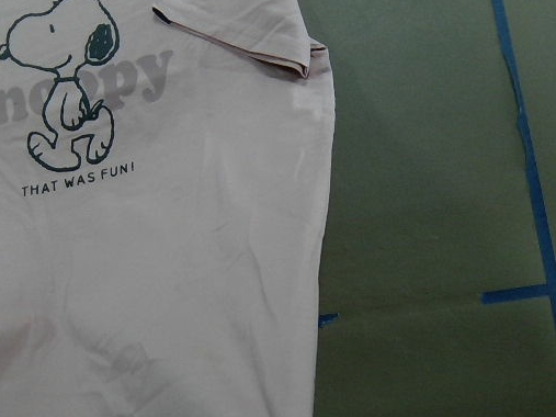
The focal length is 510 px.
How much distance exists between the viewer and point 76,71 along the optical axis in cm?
47.5

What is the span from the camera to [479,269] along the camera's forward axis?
0.429m

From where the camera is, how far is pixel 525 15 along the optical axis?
17.78 inches

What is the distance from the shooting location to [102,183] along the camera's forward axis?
453 millimetres

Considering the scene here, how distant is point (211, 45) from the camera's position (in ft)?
1.537

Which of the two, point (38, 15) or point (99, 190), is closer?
point (99, 190)

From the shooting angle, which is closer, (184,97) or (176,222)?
(176,222)

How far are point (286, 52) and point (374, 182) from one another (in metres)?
0.141

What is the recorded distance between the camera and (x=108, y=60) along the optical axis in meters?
0.473

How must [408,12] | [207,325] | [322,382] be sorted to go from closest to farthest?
[207,325], [322,382], [408,12]

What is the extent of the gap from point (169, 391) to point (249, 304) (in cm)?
8.4

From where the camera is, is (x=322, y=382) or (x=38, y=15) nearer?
(x=322, y=382)

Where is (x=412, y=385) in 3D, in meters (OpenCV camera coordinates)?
(0.112, 0.148, 0.422)

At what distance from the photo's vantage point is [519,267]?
42.7 cm

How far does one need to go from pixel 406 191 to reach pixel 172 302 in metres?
0.218

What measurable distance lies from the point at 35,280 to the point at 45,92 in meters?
0.178

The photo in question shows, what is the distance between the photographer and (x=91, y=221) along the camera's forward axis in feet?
1.446

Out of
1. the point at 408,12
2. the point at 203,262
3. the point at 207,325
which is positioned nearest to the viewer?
the point at 207,325

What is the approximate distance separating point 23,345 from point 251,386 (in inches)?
8.29

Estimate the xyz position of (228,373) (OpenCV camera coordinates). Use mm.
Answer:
(-34, 114, 347)

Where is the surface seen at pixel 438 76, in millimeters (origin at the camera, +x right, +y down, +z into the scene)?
(140, -115, 452)

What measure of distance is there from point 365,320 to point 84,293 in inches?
9.30

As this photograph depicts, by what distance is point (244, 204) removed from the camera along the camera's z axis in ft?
1.339
